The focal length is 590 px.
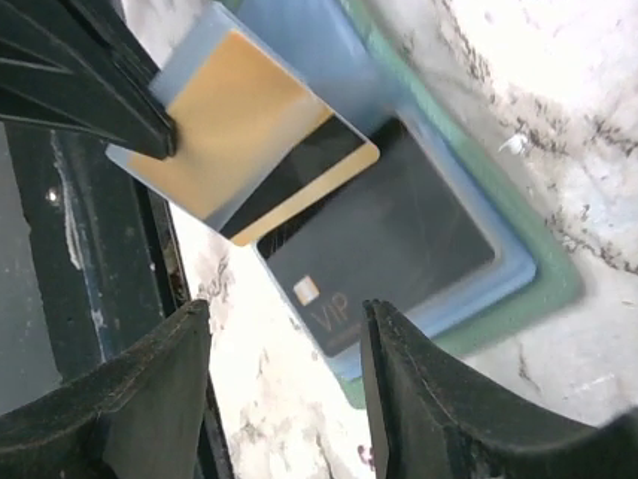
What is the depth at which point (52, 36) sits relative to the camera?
160mm

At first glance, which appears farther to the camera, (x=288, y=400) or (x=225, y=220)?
(x=288, y=400)

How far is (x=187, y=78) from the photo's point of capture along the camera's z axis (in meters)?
0.17

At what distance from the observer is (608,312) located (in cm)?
17.2

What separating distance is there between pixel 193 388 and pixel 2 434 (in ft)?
0.20

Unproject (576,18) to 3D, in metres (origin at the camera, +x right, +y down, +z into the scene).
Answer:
(0.075, -0.064, 0.170)

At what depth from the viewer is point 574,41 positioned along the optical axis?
0.17 metres

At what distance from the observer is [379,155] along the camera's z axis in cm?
20.3

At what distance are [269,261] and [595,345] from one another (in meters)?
0.12

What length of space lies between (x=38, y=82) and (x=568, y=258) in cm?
17.4

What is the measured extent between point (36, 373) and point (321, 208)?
0.29m

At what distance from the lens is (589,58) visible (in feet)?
0.56

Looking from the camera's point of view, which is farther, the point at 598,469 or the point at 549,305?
the point at 549,305

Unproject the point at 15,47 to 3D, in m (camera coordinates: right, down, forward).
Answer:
(-0.091, -0.057, 0.171)

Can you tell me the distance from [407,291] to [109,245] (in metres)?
0.20

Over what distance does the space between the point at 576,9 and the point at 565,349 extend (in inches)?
4.00

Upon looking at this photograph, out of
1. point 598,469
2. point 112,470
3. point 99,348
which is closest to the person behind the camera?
point 598,469

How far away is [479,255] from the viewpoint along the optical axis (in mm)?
187

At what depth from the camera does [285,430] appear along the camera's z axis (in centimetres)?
26.0

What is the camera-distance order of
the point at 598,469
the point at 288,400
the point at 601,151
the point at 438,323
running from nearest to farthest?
the point at 598,469, the point at 601,151, the point at 438,323, the point at 288,400

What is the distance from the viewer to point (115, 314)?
339mm

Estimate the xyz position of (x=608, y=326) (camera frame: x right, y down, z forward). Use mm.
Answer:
(85, 26, 173)
